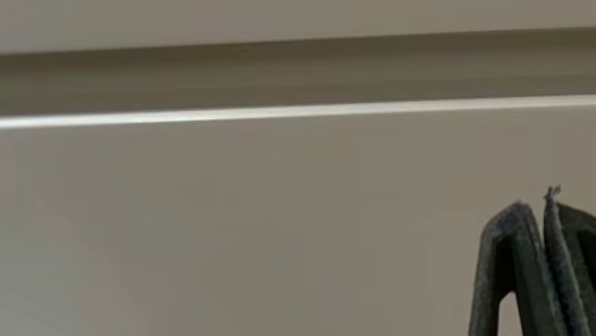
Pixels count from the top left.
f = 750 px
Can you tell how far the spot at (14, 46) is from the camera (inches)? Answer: Around 11.8 inches.
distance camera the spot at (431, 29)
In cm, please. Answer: Roughly 27.2 centimeters.
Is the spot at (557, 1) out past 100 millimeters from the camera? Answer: Yes
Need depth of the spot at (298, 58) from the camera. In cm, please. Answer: Maybe 29.4 centimeters.
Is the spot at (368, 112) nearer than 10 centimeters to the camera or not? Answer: No
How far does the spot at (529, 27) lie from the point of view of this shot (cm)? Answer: It's 26.6 centimeters away.
